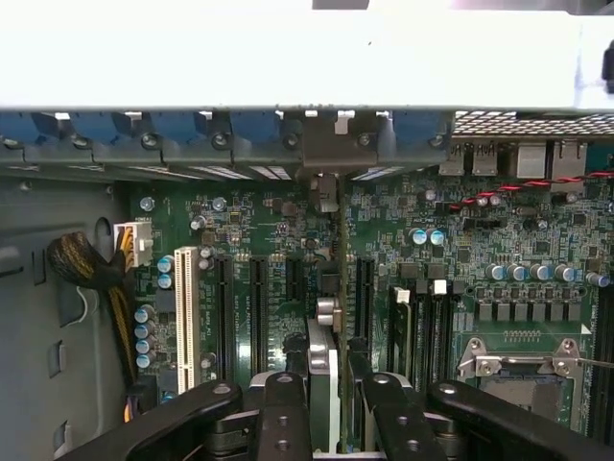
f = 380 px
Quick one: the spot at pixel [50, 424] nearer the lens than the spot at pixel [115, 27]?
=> no
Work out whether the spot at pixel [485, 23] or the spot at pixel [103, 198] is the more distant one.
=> The spot at pixel [103, 198] is the more distant one.
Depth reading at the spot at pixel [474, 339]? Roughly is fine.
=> Roughly 22 cm.
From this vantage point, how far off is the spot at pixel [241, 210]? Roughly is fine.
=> Around 22 cm.
